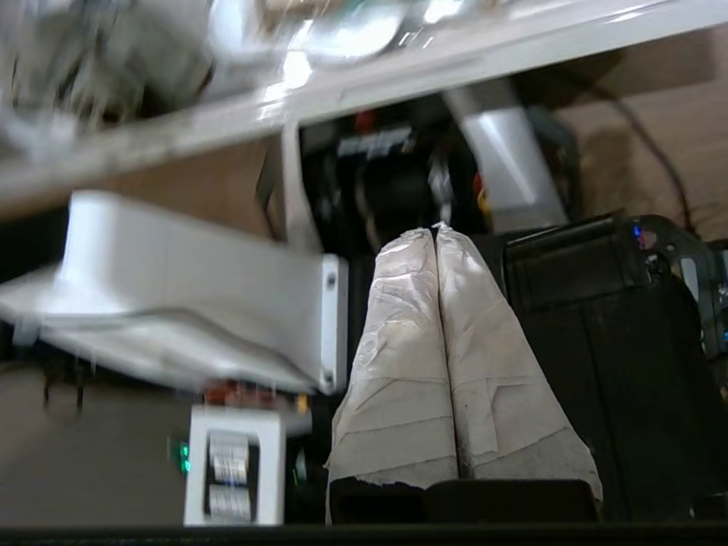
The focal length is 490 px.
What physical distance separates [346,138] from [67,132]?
0.433 meters

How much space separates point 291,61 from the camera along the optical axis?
0.605 meters

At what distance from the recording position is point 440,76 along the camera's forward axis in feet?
1.203

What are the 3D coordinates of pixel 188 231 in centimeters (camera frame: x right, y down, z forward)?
(-12.4, -2.9, 35.7)

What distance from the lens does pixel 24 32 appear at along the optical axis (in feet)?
2.111

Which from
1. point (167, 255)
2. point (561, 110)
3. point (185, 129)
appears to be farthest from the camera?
point (561, 110)

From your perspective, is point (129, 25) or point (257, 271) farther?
point (129, 25)

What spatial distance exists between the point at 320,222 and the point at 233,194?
461 mm

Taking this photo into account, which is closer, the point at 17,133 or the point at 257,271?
the point at 257,271

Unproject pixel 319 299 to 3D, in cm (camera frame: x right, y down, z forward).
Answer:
(-4.1, 2.6, 47.2)

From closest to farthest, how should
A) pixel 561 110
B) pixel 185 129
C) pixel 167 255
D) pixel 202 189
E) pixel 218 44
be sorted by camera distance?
pixel 167 255 < pixel 185 129 < pixel 218 44 < pixel 561 110 < pixel 202 189

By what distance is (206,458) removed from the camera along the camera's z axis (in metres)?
0.465

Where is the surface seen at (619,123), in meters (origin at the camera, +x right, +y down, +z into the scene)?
(0.460, -0.268, 0.855)

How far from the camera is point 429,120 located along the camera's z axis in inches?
29.38

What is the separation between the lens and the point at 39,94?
25.20 inches

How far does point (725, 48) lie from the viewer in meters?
0.747

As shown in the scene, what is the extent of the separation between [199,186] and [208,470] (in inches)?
40.01

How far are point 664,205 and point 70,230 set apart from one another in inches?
36.96

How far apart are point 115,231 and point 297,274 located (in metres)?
0.169

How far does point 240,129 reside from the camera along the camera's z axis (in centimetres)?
45.3

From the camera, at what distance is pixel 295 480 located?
17.89 inches

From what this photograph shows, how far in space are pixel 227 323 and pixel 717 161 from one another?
0.871m

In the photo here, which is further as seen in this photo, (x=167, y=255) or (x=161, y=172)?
(x=161, y=172)
